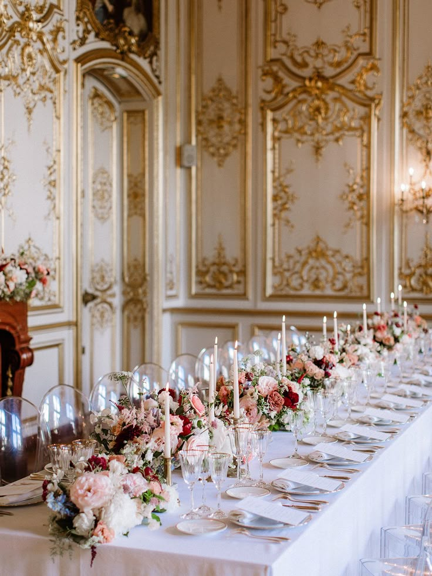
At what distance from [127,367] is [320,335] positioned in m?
2.00

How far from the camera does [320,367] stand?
11.3ft

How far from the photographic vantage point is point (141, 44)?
7039 millimetres

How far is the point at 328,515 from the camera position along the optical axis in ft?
7.13

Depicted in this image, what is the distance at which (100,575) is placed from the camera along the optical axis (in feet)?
6.35

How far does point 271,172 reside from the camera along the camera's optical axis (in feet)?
24.5

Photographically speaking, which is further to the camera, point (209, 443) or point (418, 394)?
point (418, 394)

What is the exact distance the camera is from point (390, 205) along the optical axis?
7.07 meters

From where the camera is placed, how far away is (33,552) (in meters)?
2.00

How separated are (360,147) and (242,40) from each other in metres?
1.69

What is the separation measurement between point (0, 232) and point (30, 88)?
3.86ft

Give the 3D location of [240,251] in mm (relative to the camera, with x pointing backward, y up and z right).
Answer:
(-7609, 383, 262)

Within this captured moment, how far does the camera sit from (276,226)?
7480 mm

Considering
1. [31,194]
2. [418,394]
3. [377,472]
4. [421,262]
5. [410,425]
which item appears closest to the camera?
[377,472]

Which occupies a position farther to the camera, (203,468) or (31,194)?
(31,194)

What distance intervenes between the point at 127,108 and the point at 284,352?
16.0ft

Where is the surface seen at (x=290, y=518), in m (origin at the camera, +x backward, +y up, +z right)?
(-2.06, -0.65, 0.21)

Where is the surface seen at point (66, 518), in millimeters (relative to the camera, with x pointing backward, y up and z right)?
(-1918, -612, -396)

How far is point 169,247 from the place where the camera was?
7660 millimetres

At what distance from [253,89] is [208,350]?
2963mm

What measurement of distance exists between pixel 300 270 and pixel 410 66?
2.25 m

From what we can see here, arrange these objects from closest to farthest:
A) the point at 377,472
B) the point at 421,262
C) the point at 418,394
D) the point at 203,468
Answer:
the point at 203,468 → the point at 377,472 → the point at 418,394 → the point at 421,262

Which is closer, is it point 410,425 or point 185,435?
point 185,435
